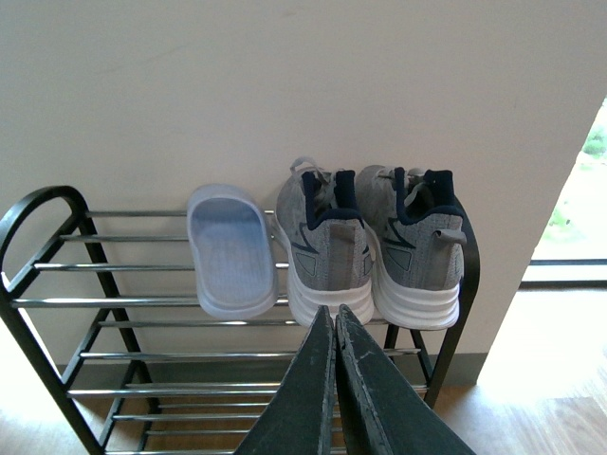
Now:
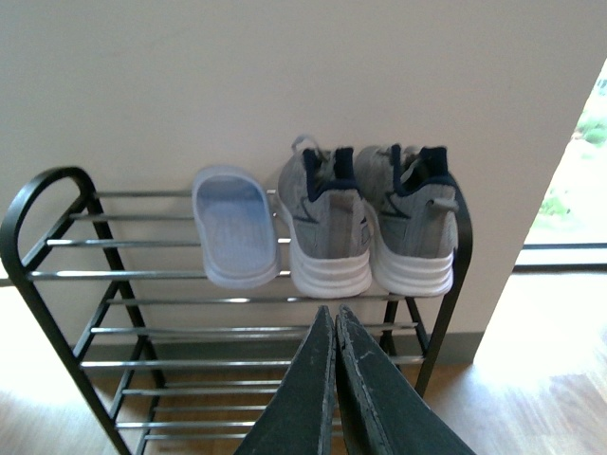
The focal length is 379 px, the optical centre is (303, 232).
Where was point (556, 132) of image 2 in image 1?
[562, 151]
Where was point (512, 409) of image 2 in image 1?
[517, 433]
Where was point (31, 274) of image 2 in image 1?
[16, 301]
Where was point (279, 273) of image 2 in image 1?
[276, 301]
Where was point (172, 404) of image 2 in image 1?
[165, 427]
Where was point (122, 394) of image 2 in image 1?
[113, 420]
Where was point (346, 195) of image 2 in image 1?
[347, 226]
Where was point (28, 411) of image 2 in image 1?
[16, 435]
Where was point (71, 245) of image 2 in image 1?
[60, 268]
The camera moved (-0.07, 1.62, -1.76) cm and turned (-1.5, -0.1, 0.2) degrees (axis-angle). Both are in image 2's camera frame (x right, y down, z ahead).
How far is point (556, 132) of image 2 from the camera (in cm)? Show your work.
Match in image 1: (562, 151)
Lens distortion: small
Without the rotation = (562, 151) rotated by (1.5, 0.1, -0.2) degrees = (564, 140)
Disparity in x = 564 - 556 = 8 px, too small to triangulate
Depth by eye ≈ 53.4 cm
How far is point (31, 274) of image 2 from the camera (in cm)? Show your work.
Match in image 1: (16, 301)
Lens distortion: small
Without the rotation = (16, 301) rotated by (1.5, 0.1, -0.2) degrees = (19, 292)
Disparity in y = 292 - 274 = 18 px
Pixels from centre = 292 - 232 = 60 px
Depth = (focal length × move down - pixels from centre × move ahead) / disparity = (379 × 1.62 - 60 × (-1.76)) / 18 = (613.98 - (-105.6)) / 18 = 719.58 / 18 = 40.0 cm
